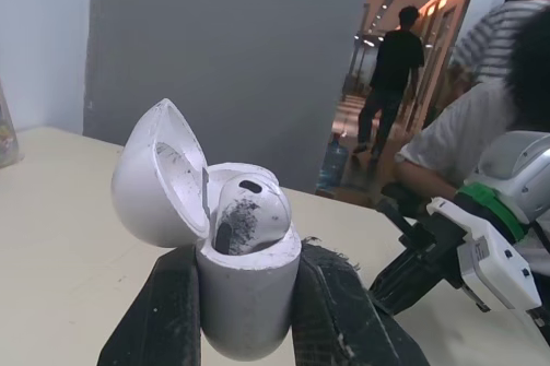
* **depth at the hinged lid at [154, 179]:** 7.8 cm
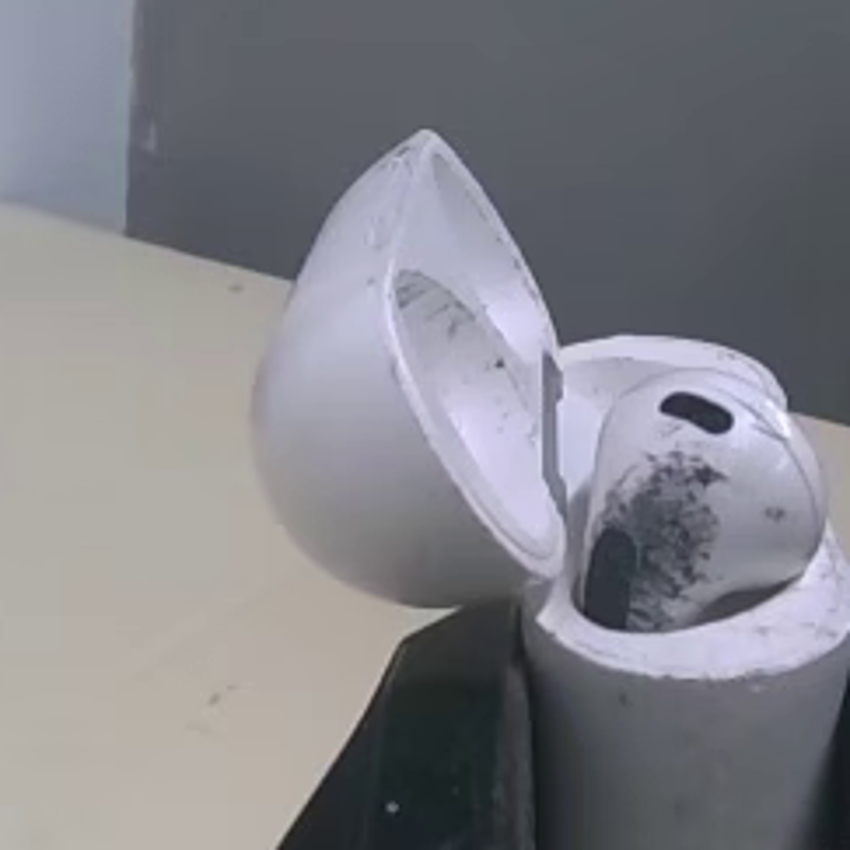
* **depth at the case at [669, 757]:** 7.8 cm
